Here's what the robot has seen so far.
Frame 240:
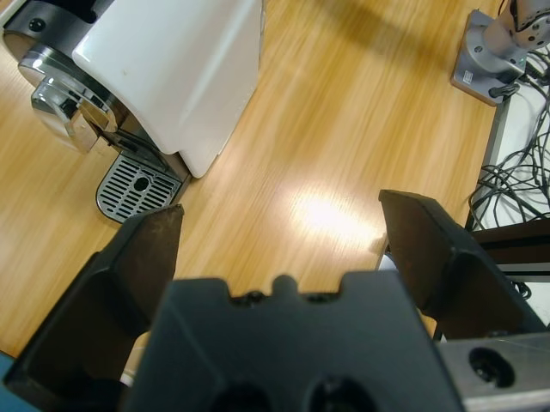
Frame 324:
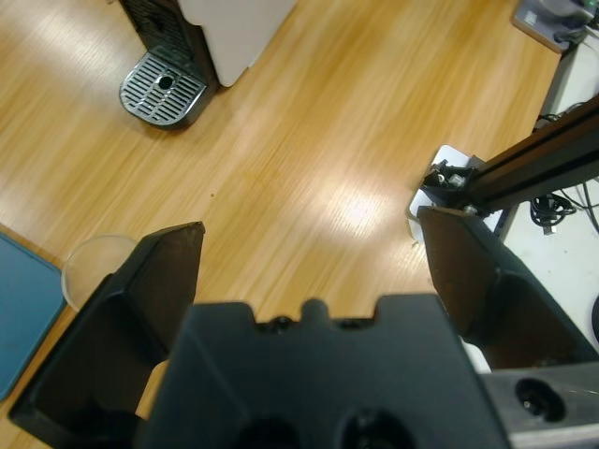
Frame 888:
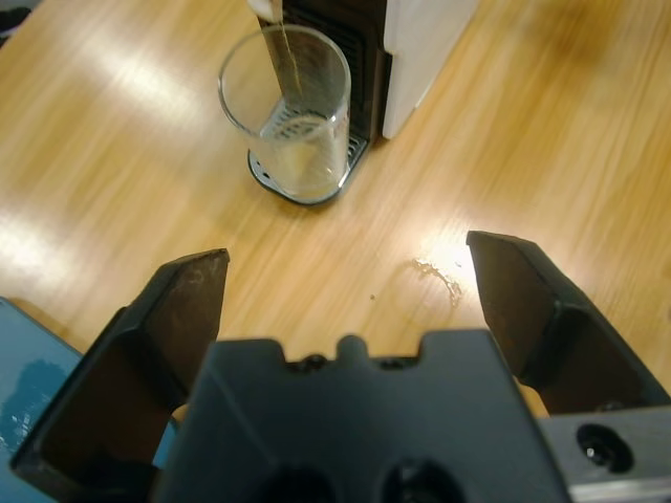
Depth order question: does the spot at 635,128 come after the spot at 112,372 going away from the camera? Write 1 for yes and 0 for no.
1
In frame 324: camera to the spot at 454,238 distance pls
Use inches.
4 in.
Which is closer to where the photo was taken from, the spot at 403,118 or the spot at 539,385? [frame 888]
The spot at 539,385.
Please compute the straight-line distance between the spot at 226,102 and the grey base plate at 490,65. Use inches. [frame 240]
18 in.
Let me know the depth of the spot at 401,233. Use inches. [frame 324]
14 in.
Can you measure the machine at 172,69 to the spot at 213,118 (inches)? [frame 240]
4 in.
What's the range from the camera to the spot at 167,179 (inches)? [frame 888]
11 in.
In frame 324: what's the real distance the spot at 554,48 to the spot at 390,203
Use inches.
15 in.
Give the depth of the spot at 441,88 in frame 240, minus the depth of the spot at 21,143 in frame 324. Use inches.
4 in.
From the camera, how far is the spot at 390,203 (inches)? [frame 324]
14 in.
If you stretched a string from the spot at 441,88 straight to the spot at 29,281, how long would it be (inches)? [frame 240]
26 in.
